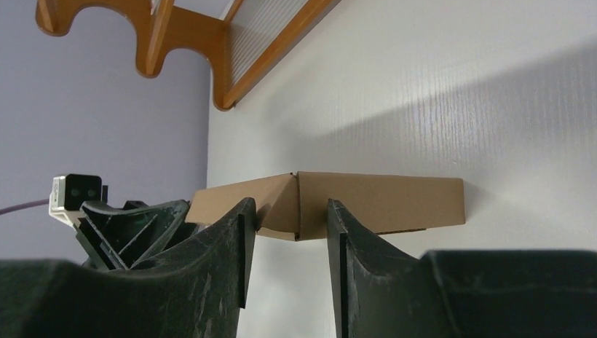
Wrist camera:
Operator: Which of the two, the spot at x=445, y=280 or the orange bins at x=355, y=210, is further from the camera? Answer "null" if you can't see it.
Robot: null
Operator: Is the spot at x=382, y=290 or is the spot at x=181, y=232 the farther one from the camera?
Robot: The spot at x=181, y=232, by depth.
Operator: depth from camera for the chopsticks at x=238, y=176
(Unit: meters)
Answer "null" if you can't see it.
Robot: null
